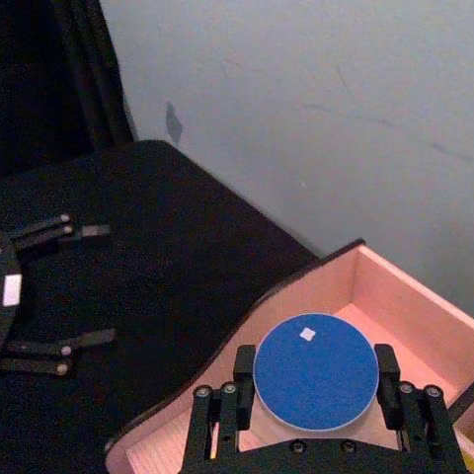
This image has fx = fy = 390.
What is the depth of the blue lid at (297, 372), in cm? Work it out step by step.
Physical size ~ 4.5 cm
Edge pixels: (253, 372), (377, 372)
Size in pixels = 377 - 253 = 124 px
Depth = focal length * physical size / size in pixels = 390 * 4.5 / 124 = 14.2 cm
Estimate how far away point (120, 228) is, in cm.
50.7
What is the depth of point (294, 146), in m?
0.425
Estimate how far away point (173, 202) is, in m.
0.556
